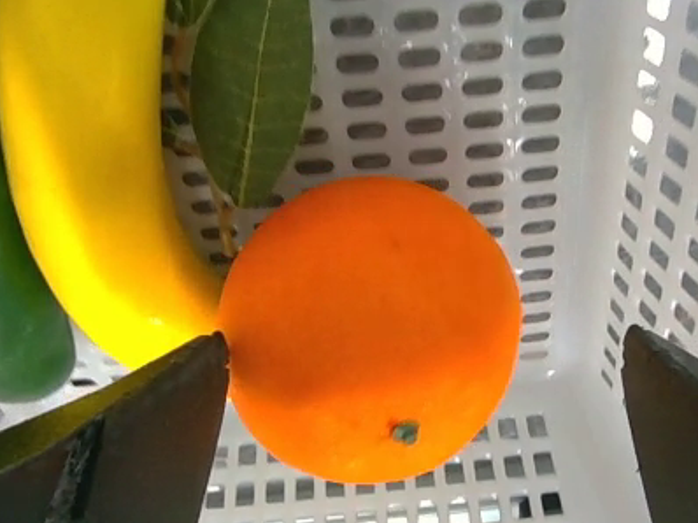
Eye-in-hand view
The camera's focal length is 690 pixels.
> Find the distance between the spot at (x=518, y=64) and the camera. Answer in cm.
Close to 17.3 centimetres.
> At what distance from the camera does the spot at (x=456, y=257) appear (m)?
0.152 metres.
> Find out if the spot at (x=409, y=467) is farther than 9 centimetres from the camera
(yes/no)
yes
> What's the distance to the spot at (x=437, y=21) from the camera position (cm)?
Roughly 16.7 centimetres from the viewpoint.
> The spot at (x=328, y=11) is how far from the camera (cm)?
Roughly 16.5 centimetres.
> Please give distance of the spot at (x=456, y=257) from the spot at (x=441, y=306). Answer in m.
That's roughly 0.012 metres.
